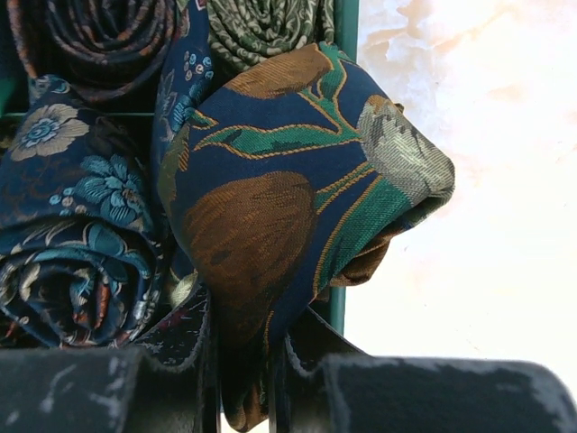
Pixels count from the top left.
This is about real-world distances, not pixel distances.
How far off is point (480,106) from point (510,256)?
9.2 centimeters
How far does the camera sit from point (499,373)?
3.3 centimeters
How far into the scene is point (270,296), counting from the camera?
9.0 centimeters
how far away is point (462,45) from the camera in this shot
22.4 centimeters
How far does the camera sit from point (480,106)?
23.0 centimeters
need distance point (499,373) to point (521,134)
24.0 centimeters
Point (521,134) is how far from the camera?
23.5 centimeters
